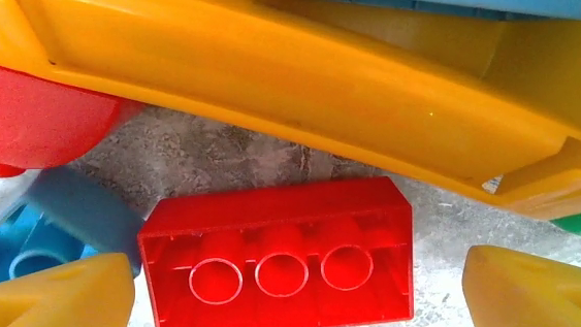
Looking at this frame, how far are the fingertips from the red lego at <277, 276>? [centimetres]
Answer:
0.9 cm
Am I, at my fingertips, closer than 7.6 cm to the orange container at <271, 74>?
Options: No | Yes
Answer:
Yes
